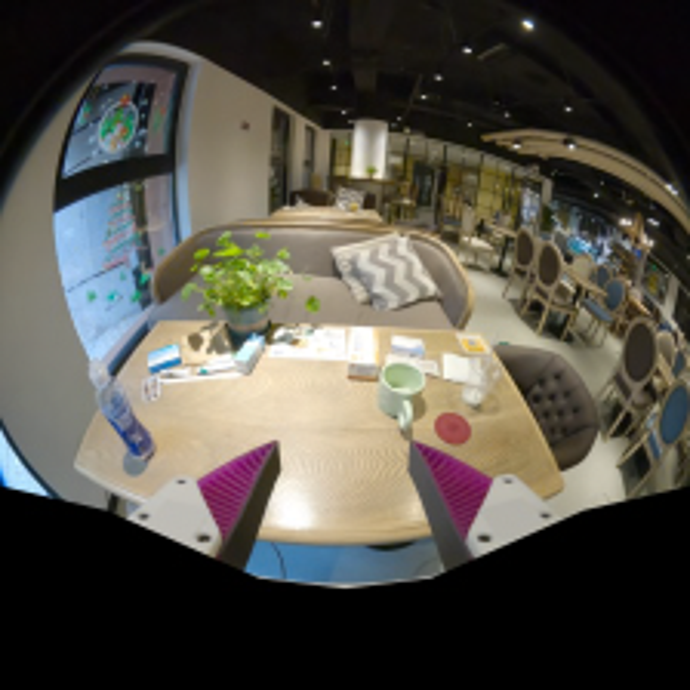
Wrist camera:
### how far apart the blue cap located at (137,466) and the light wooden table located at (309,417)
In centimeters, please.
41.3 cm

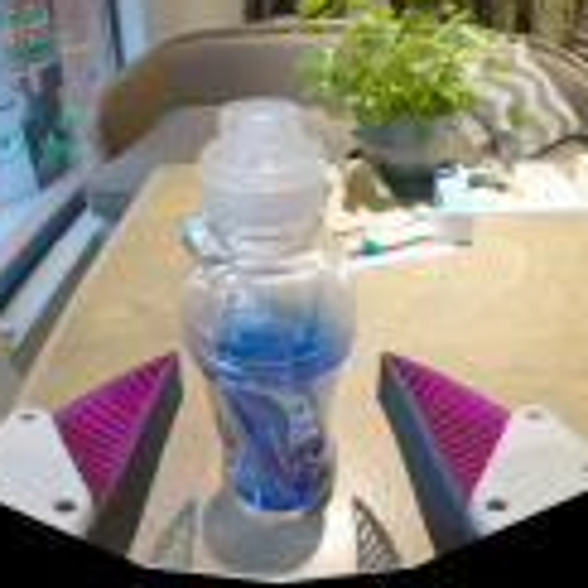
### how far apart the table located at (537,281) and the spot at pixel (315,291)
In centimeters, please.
36.2 cm

